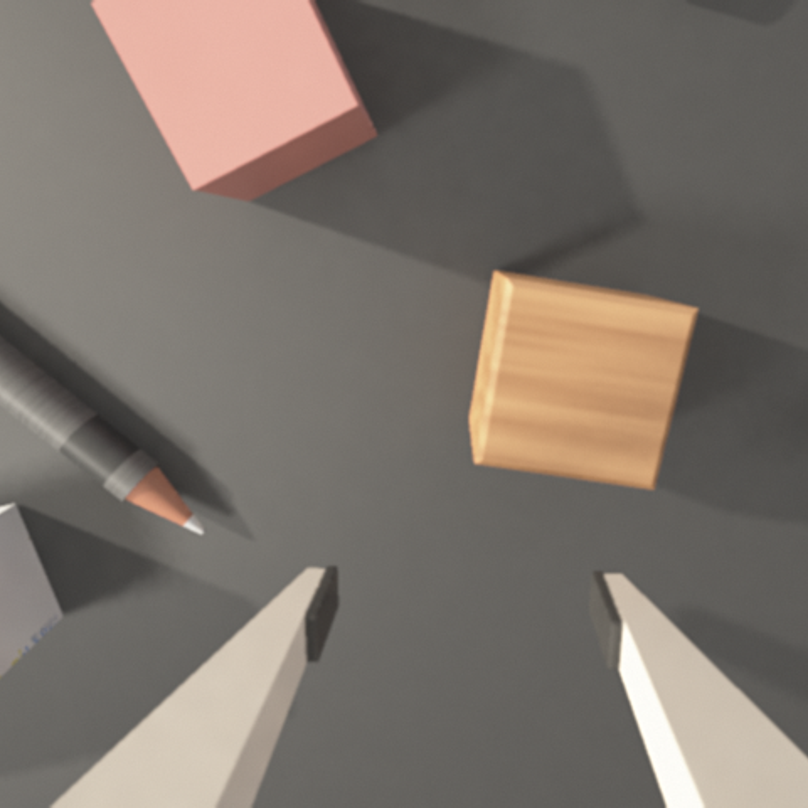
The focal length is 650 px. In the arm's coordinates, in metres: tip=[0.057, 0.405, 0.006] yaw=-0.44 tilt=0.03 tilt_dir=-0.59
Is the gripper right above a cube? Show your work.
Cube: pixel (239, 88)
Spot straight below the gripper: (460, 495)
Error right in the image ≈ -0.042 m
Error up in the image ≈ 0.091 m
Image right, in the arm's axes = (cos(yaw), sin(yaw)) = (cos(-0.44), sin(-0.44)) = (0.905, -0.426)
Image up, in the arm's axes = (-sin(yaw), cos(yaw)) = (0.426, 0.905)
Move = error right × image right + error up × image up = -0.042 × (0.905, -0.426) + 0.091 × (0.426, 0.905) = (0.001, 0.100) m
Target = tip + move = (0.057, 0.405) + (0.001, 0.100) = (0.058, 0.505) m
Length of the move = √(0.001² + 0.100²) = 0.100 m
Lined up (within 0.02 m)? 0.100 ≥ 0.02, so no
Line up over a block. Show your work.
Block: pixel (578, 379)
Spot straight below the gripper: (460, 495)
Error right in the image ≈ 0.021 m
Error up in the image ≈ 0.040 m
Image right, in the arm's axes = (cos(yaw), sin(yaw)) = (cos(-0.44), sin(-0.44)) = (0.905, -0.426)
Image up, in the arm's axes = (-sin(yaw), cos(yaw)) = (0.426, 0.905)
Move = error right × image right + error up × image up = 0.021 × (0.905, -0.426) + 0.040 × (0.426, 0.905) = (0.036, 0.027) m
Target = tip + move = (0.057, 0.405) + (0.036, 0.027) = (0.093, 0.432) m
Length of the move = √(0.036² + 0.027²) = 0.045 m
Already lined up (within 0.02 m)? 0.045 ≥ 0.02, so no
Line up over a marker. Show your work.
Marker: pixel (46, 406)
Spot straight below the gripper: (460, 495)
Error right in the image ≈ -0.098 m
Error up in the image ≈ 0.026 m
Image right, in the arm's axes = (cos(yaw), sin(yaw)) = (cos(-0.44), sin(-0.44)) = (0.905, -0.426)
Image up, in the arm's axes = (-sin(yaw), cos(yaw)) = (0.426, 0.905)
Move = error right × image right + error up × image up = -0.098 × (0.905, -0.426) + 0.026 × (0.426, 0.905) = (-0.078, 0.065) m
Target = tip + move = (0.057, 0.405) + (-0.078, 0.065) = (-0.021, 0.470) m
Length of the move = √((-0.078)² + 0.065²) = 0.102 m
Already lined up (within 0.02 m)? 0.102 ≥ 0.02, so no
